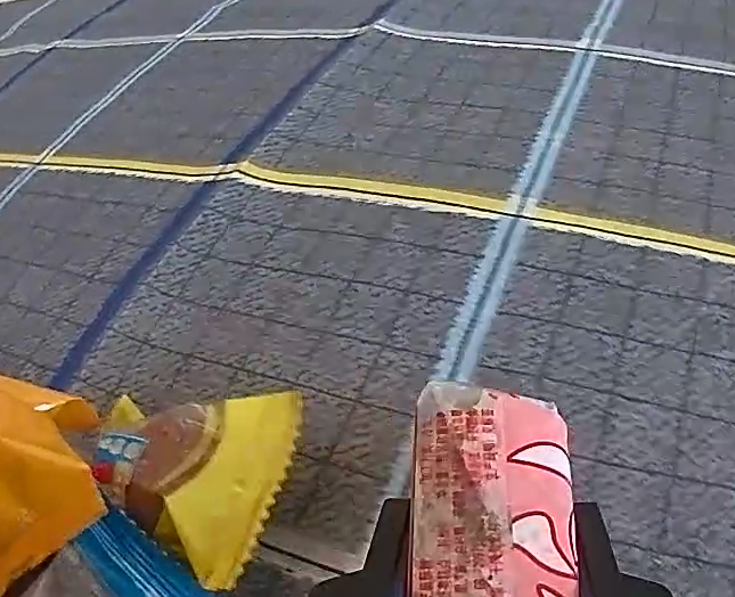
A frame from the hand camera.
more distant of the spot at pixel (680, 536) / the spot at pixel (242, 100) = spot at pixel (242, 100)
the spot at pixel (680, 536) to the spot at pixel (186, 432) straight line (cm) = 9.9
the spot at pixel (514, 466) compared to the spot at pixel (186, 432), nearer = spot at pixel (514, 466)
distance to the spot at pixel (95, 173) minus distance to the spot at pixel (316, 508) (cm) = 11.7
camera depth of the spot at pixel (356, 375) (cm) = 16.4
